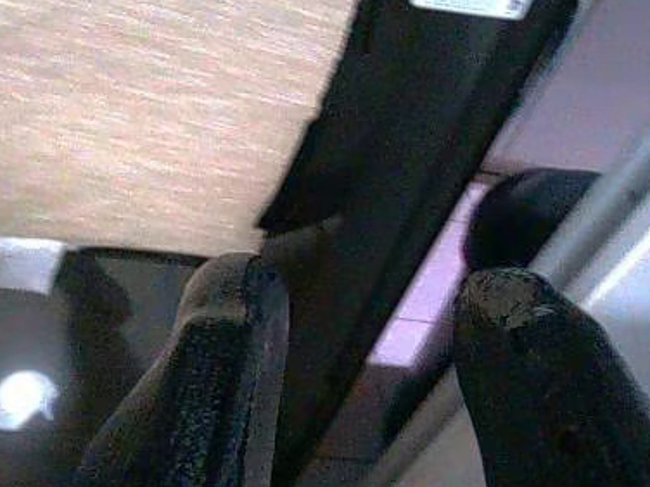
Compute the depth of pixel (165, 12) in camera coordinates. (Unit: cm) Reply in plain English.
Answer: Roughly 29.5 centimeters from the viewpoint.
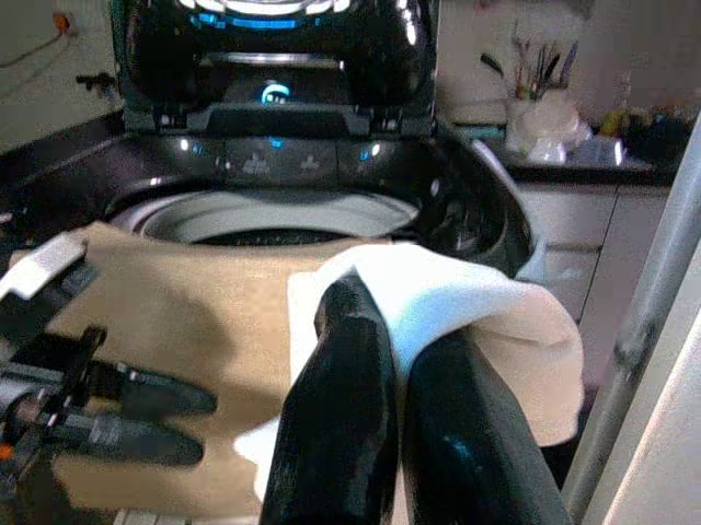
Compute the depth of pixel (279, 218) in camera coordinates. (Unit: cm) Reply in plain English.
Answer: Roughly 85.6 centimeters from the viewpoint.
